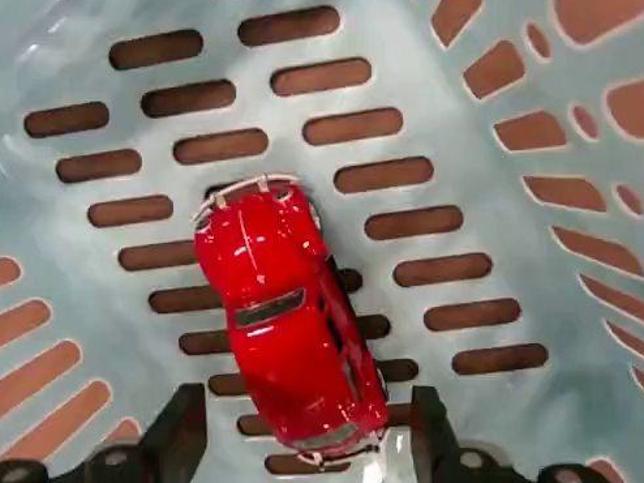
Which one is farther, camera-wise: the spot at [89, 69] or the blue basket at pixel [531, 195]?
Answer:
spot at [89, 69]
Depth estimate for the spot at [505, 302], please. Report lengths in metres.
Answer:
0.196
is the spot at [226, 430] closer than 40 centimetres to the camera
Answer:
yes
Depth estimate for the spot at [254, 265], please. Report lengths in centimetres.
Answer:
15.6
